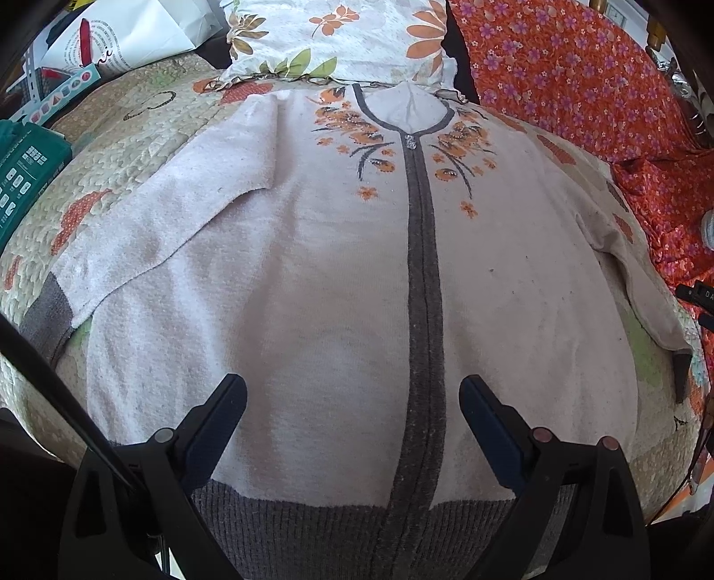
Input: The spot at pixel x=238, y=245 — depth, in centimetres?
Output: I'd say 16.5 centimetres.
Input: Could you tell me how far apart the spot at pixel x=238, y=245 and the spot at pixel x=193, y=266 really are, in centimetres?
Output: 3.3 centimetres or so.
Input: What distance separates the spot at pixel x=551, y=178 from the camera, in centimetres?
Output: Its depth is about 26.9 centimetres.
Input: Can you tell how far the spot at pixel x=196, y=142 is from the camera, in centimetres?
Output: Estimated at 20.9 centimetres.
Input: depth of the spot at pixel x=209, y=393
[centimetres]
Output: The spot at pixel x=209, y=393 sits about 11.9 centimetres away.
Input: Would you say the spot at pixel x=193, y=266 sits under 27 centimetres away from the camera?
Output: Yep.
